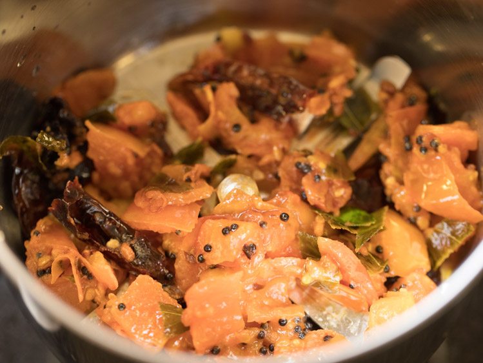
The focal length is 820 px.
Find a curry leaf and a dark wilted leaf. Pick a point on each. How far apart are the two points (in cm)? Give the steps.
Curry leaf: pixel (357, 223), depth ≈ 20.7 cm
Dark wilted leaf: pixel (447, 239), depth ≈ 20.8 cm
Gap across the image ≈ 2.3 cm
Depth gap = 20.8 − 20.7 = 0.1 cm
Total distance = √(gap across the image² + depth gap²) = √(2.3² + 0.1²) = 2.3 cm
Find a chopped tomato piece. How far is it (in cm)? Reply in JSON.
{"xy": [139, 312], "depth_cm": 18.9}
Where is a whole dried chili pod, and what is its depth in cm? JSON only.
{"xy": [253, 86], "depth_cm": 22.8}
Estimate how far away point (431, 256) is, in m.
0.210
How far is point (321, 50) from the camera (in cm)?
24.5
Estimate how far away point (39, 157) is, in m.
0.209
